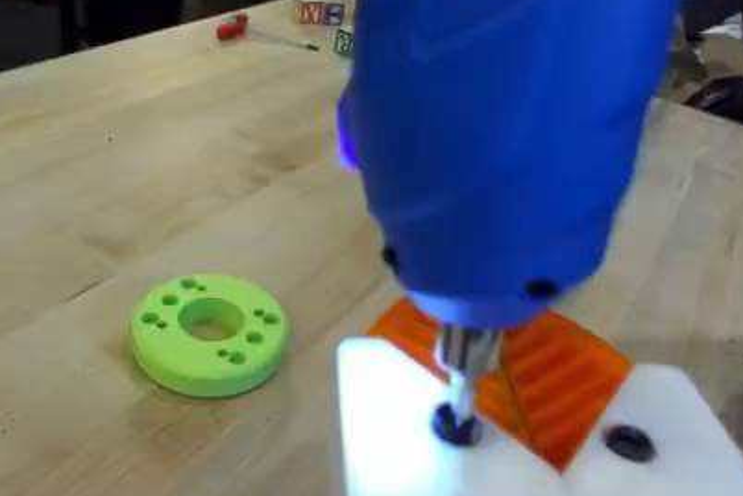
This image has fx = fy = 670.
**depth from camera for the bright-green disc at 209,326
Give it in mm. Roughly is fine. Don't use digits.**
Four hundred four millimetres

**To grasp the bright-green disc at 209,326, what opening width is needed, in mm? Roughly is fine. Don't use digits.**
Eighty-six millimetres

